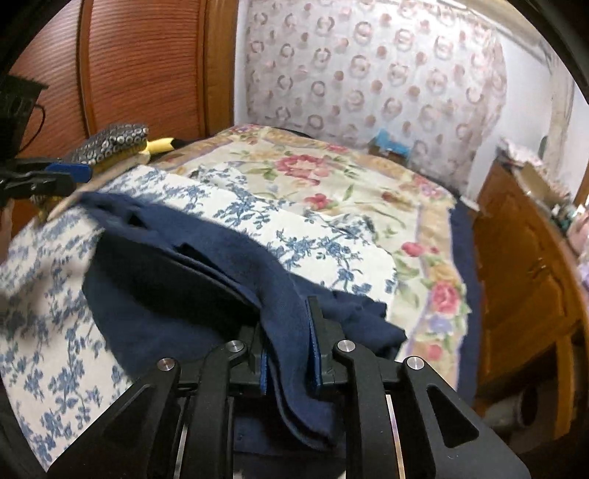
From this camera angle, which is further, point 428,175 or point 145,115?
point 428,175

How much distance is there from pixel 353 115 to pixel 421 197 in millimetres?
1083

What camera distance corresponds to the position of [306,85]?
62.47 inches

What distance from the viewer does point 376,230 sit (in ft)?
2.282

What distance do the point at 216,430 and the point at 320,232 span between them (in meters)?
0.235

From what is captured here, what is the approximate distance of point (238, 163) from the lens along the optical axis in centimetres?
96.2

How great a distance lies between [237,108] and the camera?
78.56 inches

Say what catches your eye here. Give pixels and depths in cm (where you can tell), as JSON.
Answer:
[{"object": "wooden headboard", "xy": [147, 62]}, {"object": "navy garment", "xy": [206, 265]}, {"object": "patterned pillow", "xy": [110, 142], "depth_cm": 30.3}]

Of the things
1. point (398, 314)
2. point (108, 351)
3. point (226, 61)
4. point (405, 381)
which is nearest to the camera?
point (405, 381)

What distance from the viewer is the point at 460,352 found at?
0.396 metres

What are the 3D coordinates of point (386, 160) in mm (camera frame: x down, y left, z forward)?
(-461, -539, 1106)

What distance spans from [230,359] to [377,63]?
1.962 metres

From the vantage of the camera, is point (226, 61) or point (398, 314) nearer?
point (398, 314)

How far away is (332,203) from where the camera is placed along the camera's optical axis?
780mm

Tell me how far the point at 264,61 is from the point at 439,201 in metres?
1.857

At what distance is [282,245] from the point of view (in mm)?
239

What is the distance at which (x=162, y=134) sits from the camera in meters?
0.958

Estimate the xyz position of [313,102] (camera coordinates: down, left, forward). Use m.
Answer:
(-1.214, -0.211, 1.667)
